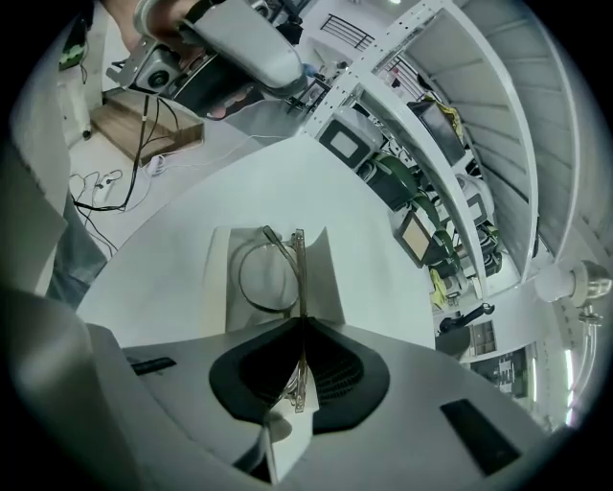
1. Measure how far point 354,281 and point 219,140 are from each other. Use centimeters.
Roughly 153.9 cm in a straight line.
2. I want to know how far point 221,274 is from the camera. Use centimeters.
Approximately 9.9 cm.
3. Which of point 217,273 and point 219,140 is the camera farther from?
I think point 219,140.
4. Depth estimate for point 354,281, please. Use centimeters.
About 20.4 cm from the camera.
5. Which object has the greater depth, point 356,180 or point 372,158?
The more distant is point 372,158.
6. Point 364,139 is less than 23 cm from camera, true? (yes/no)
no
